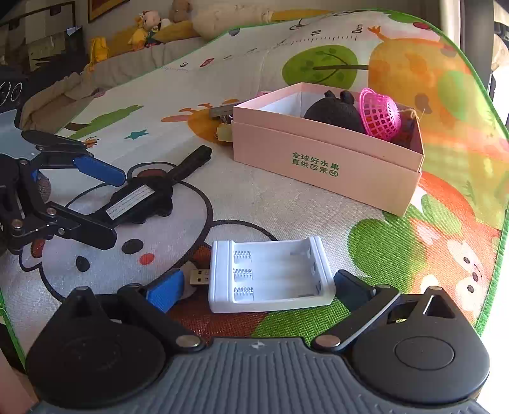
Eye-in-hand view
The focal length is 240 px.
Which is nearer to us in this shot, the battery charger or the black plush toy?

The battery charger, I think.

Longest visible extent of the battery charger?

About 7.0 cm.

